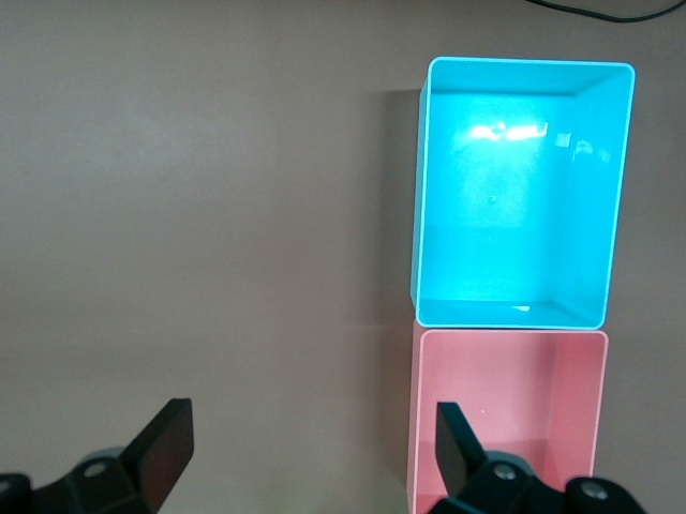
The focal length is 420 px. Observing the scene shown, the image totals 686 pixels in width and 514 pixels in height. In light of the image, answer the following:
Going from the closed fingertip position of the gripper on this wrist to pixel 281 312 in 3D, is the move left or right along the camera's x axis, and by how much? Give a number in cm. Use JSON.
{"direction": "left", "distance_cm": 8.4}

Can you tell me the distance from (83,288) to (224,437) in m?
0.307

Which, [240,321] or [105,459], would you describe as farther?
[240,321]

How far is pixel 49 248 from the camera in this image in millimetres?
593

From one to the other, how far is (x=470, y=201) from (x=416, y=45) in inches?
8.92

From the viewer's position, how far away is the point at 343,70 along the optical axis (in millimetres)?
564

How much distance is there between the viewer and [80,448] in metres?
0.637

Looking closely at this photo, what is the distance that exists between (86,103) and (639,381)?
2.977 ft

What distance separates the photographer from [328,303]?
0.611m

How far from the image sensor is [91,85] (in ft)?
1.845

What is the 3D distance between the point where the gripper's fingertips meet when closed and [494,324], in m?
0.410

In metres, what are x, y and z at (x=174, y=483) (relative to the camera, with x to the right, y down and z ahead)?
(-0.056, 0.074, 0.135)

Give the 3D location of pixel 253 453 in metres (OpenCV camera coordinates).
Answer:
(-0.144, 0.305, 0.644)

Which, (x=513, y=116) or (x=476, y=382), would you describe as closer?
(x=513, y=116)

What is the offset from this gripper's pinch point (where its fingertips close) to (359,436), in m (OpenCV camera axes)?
(0.032, 0.217, 0.479)

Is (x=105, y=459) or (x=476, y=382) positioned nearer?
(x=105, y=459)

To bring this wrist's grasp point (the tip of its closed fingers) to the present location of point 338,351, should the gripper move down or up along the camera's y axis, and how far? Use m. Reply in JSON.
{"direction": "down", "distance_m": 0.080}

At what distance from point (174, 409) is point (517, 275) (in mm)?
565

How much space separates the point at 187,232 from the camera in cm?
59.3

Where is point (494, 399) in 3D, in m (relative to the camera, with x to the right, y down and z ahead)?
(0.229, 0.218, 0.635)

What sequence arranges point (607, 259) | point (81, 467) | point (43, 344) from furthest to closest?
point (43, 344)
point (607, 259)
point (81, 467)

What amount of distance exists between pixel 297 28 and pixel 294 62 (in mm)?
44

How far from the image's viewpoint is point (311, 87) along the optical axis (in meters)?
0.567

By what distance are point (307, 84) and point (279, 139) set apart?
8.4 cm

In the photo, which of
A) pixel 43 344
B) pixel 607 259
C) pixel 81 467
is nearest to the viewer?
pixel 81 467

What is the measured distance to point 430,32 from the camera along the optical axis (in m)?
0.558

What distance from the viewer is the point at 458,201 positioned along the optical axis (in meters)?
0.593
